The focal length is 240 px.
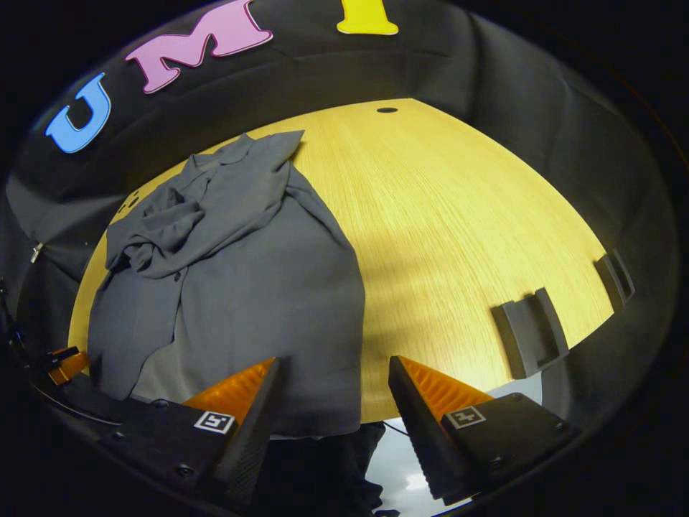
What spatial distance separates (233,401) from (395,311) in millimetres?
141

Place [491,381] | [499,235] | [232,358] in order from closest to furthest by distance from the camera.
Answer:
[491,381], [232,358], [499,235]

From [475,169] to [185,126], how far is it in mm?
736

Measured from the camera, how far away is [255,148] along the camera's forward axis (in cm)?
43.6

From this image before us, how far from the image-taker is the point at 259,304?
20.2cm

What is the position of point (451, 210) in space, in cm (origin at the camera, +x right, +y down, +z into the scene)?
(12.1, -6.2, 23.4)

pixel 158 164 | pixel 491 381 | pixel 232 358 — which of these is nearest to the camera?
pixel 491 381

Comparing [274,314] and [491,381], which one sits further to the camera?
[274,314]

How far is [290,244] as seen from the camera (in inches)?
9.45

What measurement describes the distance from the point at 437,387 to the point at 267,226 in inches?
9.92

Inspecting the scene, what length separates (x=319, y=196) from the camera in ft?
0.860

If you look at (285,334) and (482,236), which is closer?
(285,334)

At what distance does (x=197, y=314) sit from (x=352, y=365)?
6.75 inches

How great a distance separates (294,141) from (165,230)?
27.6 cm

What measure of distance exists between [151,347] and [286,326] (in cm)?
19.2

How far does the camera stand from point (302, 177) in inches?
11.98

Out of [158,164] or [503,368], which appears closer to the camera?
[503,368]

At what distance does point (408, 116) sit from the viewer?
43.0 cm

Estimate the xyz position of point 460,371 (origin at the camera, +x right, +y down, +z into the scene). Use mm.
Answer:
(91, 96, 140)

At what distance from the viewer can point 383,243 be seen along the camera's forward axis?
22.5cm

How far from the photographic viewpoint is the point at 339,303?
0.192 metres

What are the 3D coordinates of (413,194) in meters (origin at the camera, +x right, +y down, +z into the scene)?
(0.084, -0.088, 0.261)

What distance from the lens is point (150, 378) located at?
159 mm
